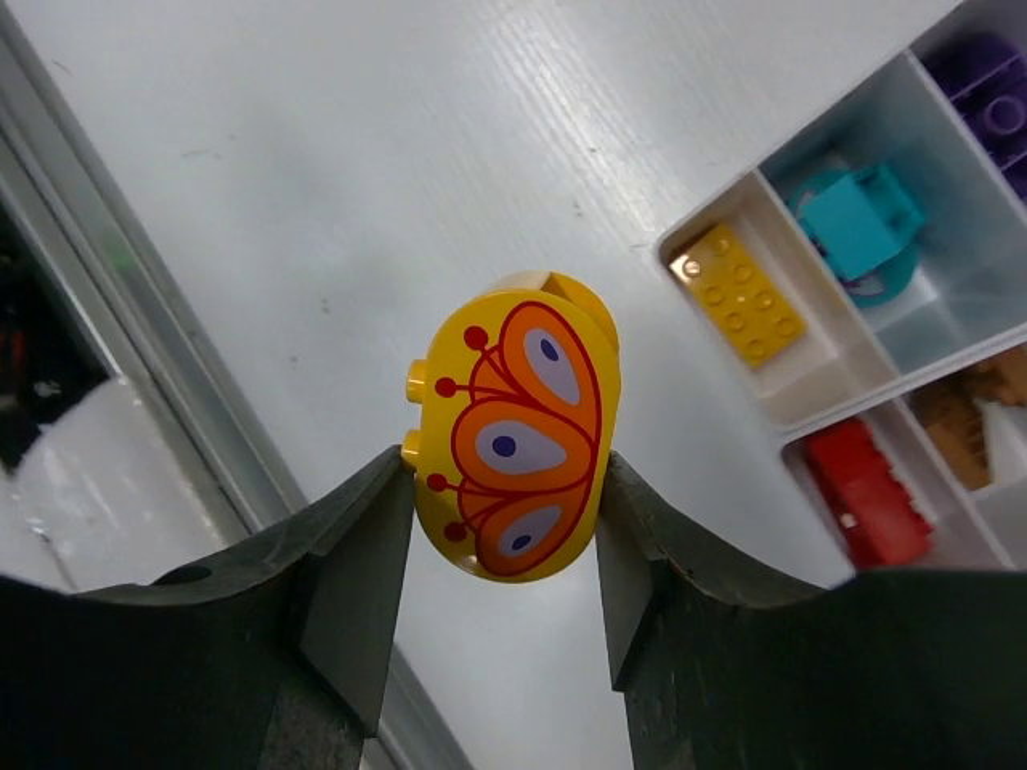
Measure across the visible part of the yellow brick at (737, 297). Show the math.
Physical size ≈ 3.2 cm
Edge pixels: (711, 318), (767, 275)
Size in pixels = √((767 − 711)² + (318 − 275)²) = 71 px
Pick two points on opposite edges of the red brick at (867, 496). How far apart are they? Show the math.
Physical size ≈ 3.0 cm
Edge pixels: (832, 513), (900, 481)
Size in pixels = √((900 − 832)² + (513 − 481)²) = 75 px
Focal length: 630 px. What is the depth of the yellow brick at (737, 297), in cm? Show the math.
Depth = focal length × physical size ÷ size in pixels = 630 × 3.2 ÷ 71 = 28.4 cm
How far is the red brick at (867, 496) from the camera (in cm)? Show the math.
Depth = focal length × physical size ÷ size in pixels = 630 × 3.0 ÷ 75 = 25.2 cm
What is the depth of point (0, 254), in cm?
41.3
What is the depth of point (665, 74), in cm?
31.2
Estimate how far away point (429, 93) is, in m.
0.344
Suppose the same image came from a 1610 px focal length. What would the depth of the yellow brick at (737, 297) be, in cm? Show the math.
Depth = focal length × physical size ÷ size in pixels = 1610 × 3.2 ÷ 71 = 72.6 cm
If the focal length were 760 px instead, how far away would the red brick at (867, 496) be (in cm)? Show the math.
Depth = focal length × physical size ÷ size in pixels = 760 × 3.0 ÷ 75 = 30.4 cm
